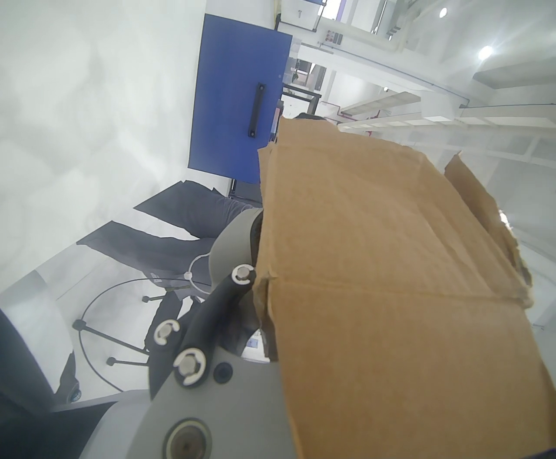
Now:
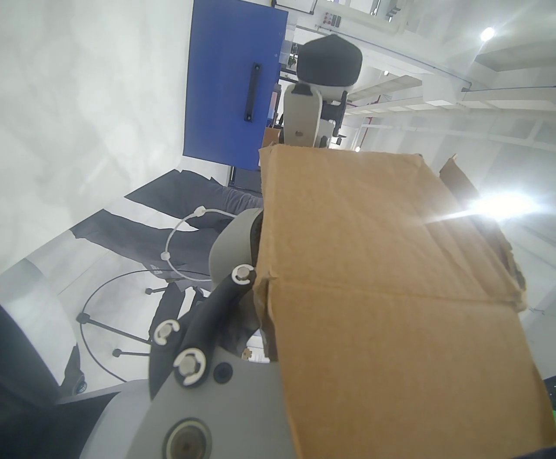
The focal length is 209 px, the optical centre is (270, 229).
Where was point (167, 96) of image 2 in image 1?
[175, 113]
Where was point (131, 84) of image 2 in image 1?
[142, 103]
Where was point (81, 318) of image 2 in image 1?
[77, 325]
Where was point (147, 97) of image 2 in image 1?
[156, 114]
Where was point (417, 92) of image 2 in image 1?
[416, 108]
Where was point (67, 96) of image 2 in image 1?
[83, 116]
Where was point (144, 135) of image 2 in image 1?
[153, 150]
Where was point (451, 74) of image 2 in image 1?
[450, 91]
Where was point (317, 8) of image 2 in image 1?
[319, 26]
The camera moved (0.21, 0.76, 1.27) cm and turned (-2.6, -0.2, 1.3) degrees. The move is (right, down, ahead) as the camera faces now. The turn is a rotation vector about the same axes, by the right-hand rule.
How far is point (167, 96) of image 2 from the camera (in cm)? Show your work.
Same point in image 1: (175, 113)
Lens distortion: small
With the camera's turn undone = (175, 113) rotated by (2.6, 0.2, -1.3) degrees = (171, 103)
Disparity in y = 103 - 96 = 7 px, too small to triangulate
Depth: about 38.6 cm
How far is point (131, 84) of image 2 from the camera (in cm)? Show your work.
Same point in image 1: (142, 103)
Lens distortion: too large to triangulate
Depth: about 28.1 cm
